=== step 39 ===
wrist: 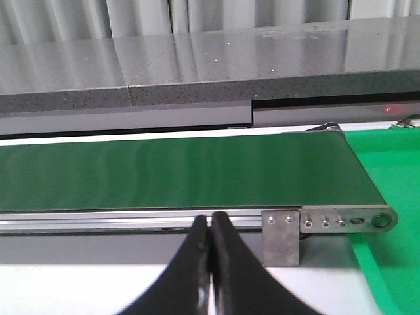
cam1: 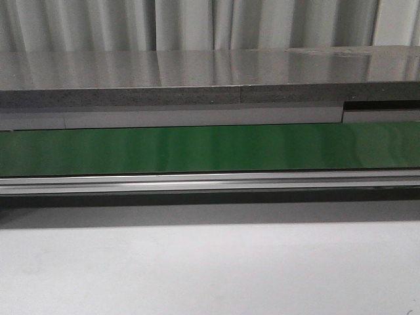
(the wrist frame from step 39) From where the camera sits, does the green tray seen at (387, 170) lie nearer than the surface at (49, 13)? yes
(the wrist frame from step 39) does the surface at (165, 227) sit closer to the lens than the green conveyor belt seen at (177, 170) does yes
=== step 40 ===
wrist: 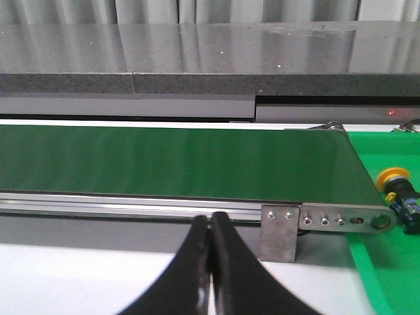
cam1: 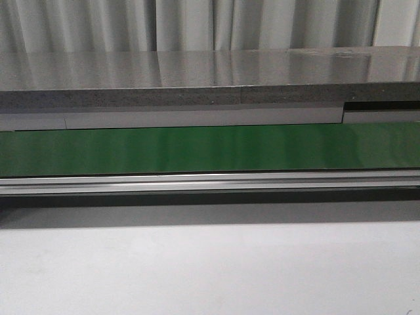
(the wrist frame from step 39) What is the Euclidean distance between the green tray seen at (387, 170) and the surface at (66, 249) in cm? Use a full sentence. The real-world distance between the green tray seen at (387, 170) and the surface at (66, 249) is approximately 41.6 cm.
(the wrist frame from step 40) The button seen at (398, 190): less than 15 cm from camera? no
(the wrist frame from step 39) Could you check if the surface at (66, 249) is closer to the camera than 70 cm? yes
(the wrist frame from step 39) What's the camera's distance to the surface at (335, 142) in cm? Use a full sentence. The camera is separated from the surface at (335, 142) by 38.5 cm.
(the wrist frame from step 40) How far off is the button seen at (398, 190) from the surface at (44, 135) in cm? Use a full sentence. As the crow flies, the surface at (44, 135) to the button seen at (398, 190) is 43.1 cm.
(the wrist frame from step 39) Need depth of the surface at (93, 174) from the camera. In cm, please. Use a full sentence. The surface at (93, 174) appears at a camera distance of 36.5 cm.
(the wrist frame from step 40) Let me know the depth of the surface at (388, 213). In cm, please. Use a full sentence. Seen from the camera, the surface at (388, 213) lies at a depth of 27.7 cm.
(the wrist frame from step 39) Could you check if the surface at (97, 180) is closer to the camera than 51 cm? yes
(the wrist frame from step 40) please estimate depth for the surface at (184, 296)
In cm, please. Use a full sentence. The camera is separated from the surface at (184, 296) by 6.7 cm.
